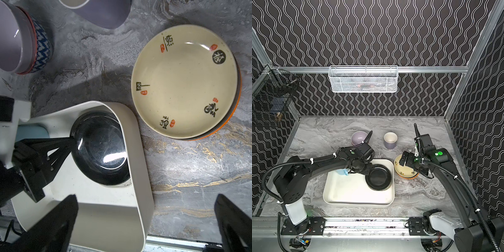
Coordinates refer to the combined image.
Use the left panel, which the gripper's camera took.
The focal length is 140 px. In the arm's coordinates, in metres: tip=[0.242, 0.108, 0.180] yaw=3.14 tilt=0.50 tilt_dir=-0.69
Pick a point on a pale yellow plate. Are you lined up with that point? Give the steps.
Pale yellow plate: at (184, 83)
Going straight down, the gripper lands at: (181, 137)
Error right in the picture ≈ 0.004 m
Error up in the picture ≈ 0.087 m
Picture right, in the arm's axes = (cos(yaw), sin(yaw)) = (cos(3.14), sin(3.14)) = (-1.000, 0.002)
Picture up, in the arm's axes = (-sin(yaw), cos(yaw)) = (-0.002, -1.000)
Move = error right * picture right + error up * picture up = 0.004 * (-1.000, 0.002) + 0.087 * (-0.002, -1.000) = (-0.004, -0.087) m
Goal = tip + move = (0.242, 0.108) + (-0.004, -0.087) = (0.238, 0.021) m
Distance to move = sqrt((-0.004)^2 + (-0.087)^2) = 0.087 m
Lined up (within 0.02 m)? 0.087 >= 0.02, so no
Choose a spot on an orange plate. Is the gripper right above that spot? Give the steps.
Orange plate: at (235, 111)
Going straight down, the gripper lands at: (181, 137)
Error right in the picture ≈ 0.079 m
Error up in the picture ≈ 0.045 m
Picture right, in the arm's axes = (cos(yaw), sin(yaw)) = (cos(3.14), sin(3.14)) = (-1.000, 0.002)
Picture up, in the arm's axes = (-sin(yaw), cos(yaw)) = (-0.002, -1.000)
Move = error right * picture right + error up * picture up = 0.079 * (-1.000, 0.002) + 0.045 * (-0.002, -1.000) = (-0.079, -0.045) m
Goal = tip + move = (0.242, 0.108) + (-0.079, -0.045) = (0.163, 0.063) m
Distance to move = sqrt((-0.079)^2 + (-0.045)^2) = 0.091 m
Lined up (within 0.02 m)? 0.091 >= 0.02, so no
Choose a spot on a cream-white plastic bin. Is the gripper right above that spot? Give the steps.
Cream-white plastic bin: at (104, 217)
Going straight down, the gripper lands at: (181, 137)
Error right in the picture ≈ -0.165 m
Error up in the picture ≈ -0.192 m
Picture right, in the arm's axes = (cos(yaw), sin(yaw)) = (cos(3.14), sin(3.14)) = (-1.000, 0.002)
Picture up, in the arm's axes = (-sin(yaw), cos(yaw)) = (-0.002, -1.000)
Move = error right * picture right + error up * picture up = -0.165 * (-1.000, 0.002) + (-0.192) * (-0.002, -1.000) = (0.165, 0.192) m
Goal = tip + move = (0.242, 0.108) + (0.165, 0.192) = (0.407, 0.300) m
Distance to move = sqrt(0.165^2 + 0.192^2) = 0.253 m
Lined up (within 0.02 m)? 0.253 >= 0.02, so no
